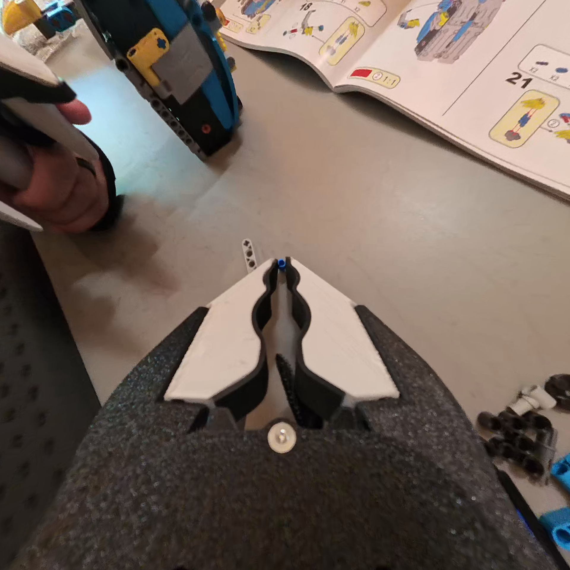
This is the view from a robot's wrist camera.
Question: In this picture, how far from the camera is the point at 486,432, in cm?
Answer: 11.2

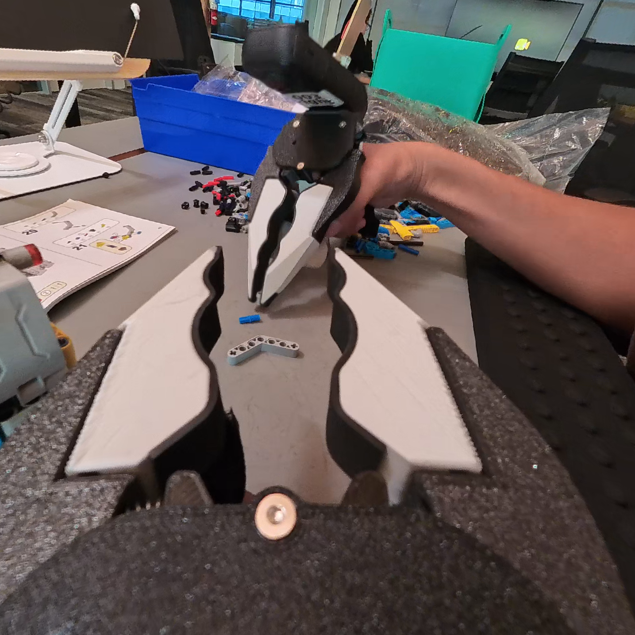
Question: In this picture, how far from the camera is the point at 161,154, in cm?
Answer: 53.6

